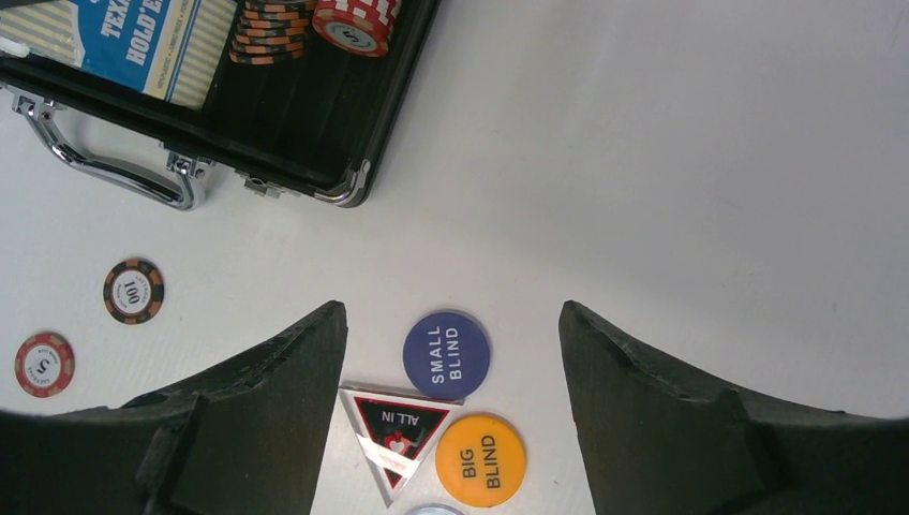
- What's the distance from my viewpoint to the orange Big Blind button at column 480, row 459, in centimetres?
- The orange Big Blind button at column 480, row 459 sits about 24.8 centimetres away.
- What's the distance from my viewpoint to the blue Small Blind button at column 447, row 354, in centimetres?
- The blue Small Blind button at column 447, row 354 sits about 25.2 centimetres away.
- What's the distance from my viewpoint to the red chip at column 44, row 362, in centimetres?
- The red chip at column 44, row 362 sits about 28.9 centimetres away.
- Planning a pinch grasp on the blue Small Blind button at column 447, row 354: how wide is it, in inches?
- About 1.9 inches.
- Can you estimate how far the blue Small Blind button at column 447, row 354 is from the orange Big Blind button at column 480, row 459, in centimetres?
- The distance is about 5.9 centimetres.
